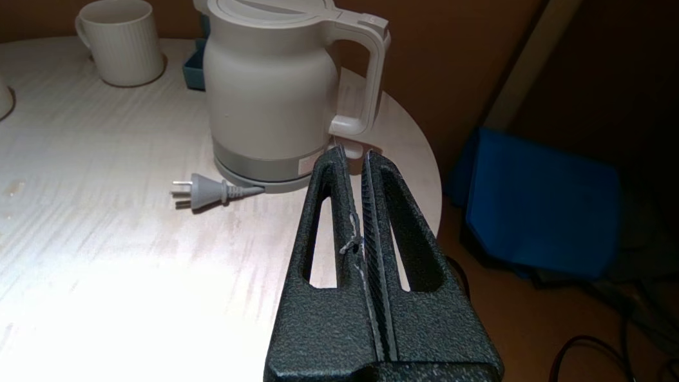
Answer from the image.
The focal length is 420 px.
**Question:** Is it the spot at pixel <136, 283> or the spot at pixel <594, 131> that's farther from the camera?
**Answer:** Seen from the camera, of the spot at pixel <136, 283> and the spot at pixel <594, 131> the further one is the spot at pixel <594, 131>.

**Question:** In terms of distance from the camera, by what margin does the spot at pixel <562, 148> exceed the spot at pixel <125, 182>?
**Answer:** How much farther the spot at pixel <562, 148> is than the spot at pixel <125, 182> from the camera: 41.1 centimetres.

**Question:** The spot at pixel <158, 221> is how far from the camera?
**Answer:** From where the picture was taken, the spot at pixel <158, 221> is about 41.6 centimetres away.

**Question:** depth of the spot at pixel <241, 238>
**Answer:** The camera is separated from the spot at pixel <241, 238> by 40.5 centimetres.

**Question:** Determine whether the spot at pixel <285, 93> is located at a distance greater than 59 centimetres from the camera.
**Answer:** no

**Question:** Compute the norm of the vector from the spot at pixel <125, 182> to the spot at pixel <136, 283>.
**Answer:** The straight-line distance between the spot at pixel <125, 182> and the spot at pixel <136, 283> is 13.8 centimetres.

